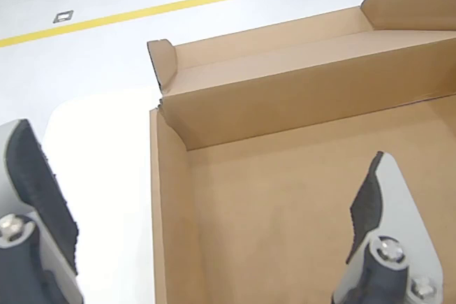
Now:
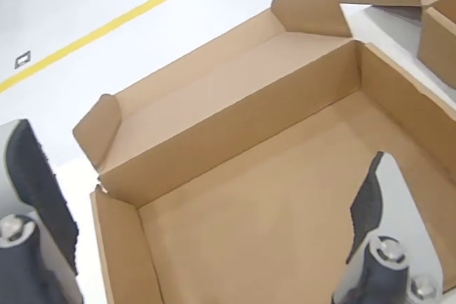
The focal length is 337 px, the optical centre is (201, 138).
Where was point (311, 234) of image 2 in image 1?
hidden
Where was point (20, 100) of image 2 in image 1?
[49, 53]
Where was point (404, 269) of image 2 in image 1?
on the gripper
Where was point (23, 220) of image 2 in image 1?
on the gripper
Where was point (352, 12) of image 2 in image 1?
hidden
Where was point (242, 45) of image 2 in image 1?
[323, 32]
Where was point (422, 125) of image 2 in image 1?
out of view
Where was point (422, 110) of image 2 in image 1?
out of view
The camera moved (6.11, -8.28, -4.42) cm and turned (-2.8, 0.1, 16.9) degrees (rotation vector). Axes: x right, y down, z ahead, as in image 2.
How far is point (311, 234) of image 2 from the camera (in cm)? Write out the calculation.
Same point in image 1: hidden, so can't triangulate
Depth by eye ≈ 31.3 cm
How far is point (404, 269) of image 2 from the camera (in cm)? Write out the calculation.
Same point in image 1: it moves with the camera, so can't triangulate
Depth by eye ≈ 7.7 cm
